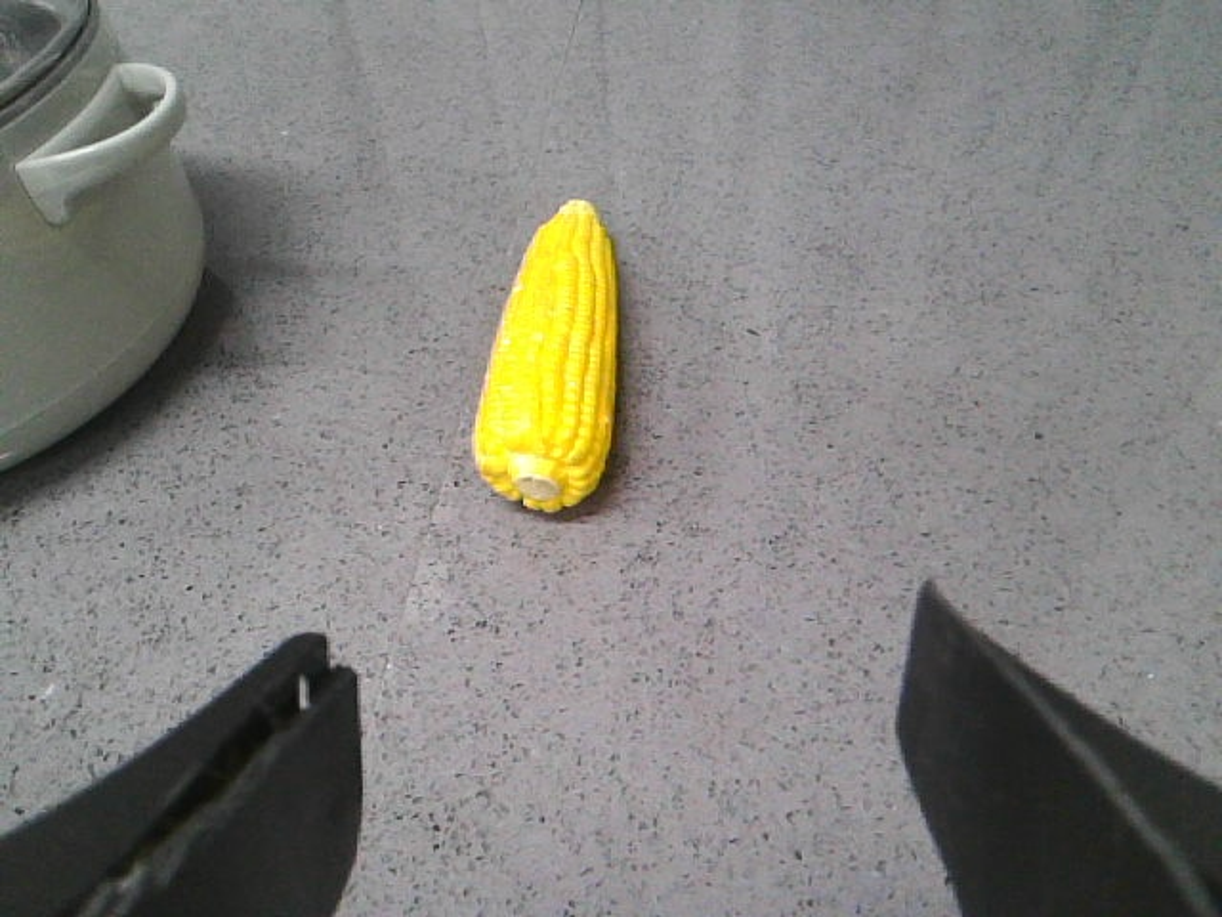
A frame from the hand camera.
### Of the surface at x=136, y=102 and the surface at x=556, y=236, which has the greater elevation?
The surface at x=136, y=102

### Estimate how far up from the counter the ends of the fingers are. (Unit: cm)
18 cm

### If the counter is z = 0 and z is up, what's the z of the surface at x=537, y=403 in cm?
5 cm

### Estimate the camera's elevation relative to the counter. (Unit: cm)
29 cm

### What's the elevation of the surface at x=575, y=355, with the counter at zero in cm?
4 cm

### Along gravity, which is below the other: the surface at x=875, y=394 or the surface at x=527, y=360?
The surface at x=875, y=394

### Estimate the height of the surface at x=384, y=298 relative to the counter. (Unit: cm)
0 cm

